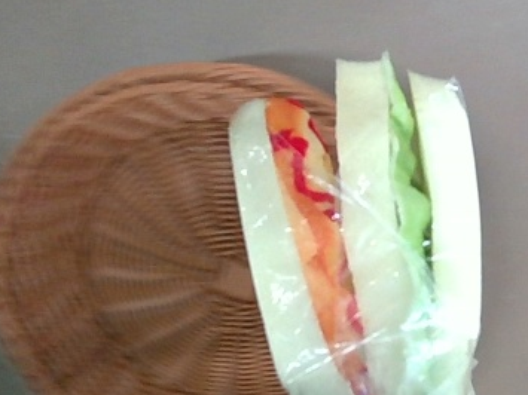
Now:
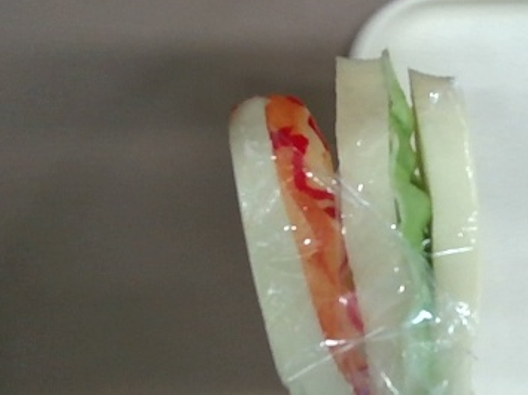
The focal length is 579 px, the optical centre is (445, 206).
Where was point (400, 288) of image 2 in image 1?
moved
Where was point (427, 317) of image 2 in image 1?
moved
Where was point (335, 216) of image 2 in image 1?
moved
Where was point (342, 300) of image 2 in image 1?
moved
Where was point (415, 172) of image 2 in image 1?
moved
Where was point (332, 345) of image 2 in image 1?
moved
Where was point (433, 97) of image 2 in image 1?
moved
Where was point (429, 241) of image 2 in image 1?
moved
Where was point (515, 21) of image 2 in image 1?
out of view
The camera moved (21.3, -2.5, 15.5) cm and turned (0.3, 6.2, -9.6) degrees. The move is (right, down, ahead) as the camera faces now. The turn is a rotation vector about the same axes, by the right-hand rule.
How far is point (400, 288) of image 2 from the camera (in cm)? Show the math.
In image 1: it moved, so can't triangulate
Depth ~ 11.8 cm
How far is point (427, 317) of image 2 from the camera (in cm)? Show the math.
In image 1: it moved, so can't triangulate
Depth ~ 11.7 cm
